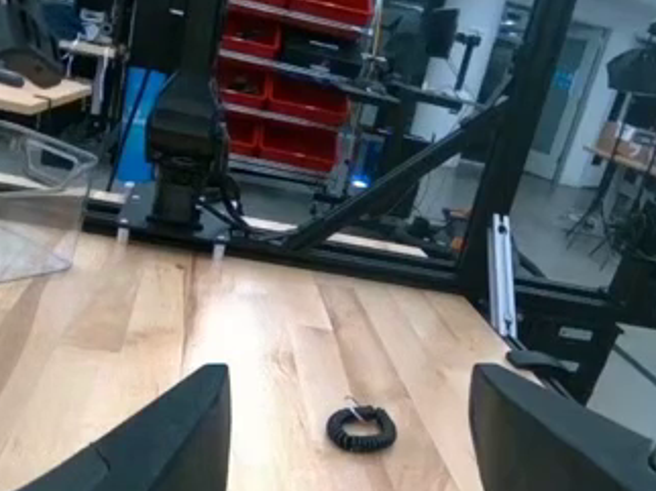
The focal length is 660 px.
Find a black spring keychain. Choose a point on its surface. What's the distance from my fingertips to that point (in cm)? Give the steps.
Where the fingertips would meet: at (356, 397), depth ≈ 11.0 cm
Black spring keychain: at (359, 443), depth ≈ 44.7 cm
Ahead = object depth − fingertip depth = 44.7 − 11.0 = 33.7 cm
Right of the fingertips ≈ 3.4 cm
Down from the fingertips ≈ 9.0 cm
Distance = √(ahead² + right² + down²) = √(33.7² + 3.4² + 9.0²) = 35.0 cm
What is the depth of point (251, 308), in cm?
63.9
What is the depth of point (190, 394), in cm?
9.2
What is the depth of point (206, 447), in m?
0.09
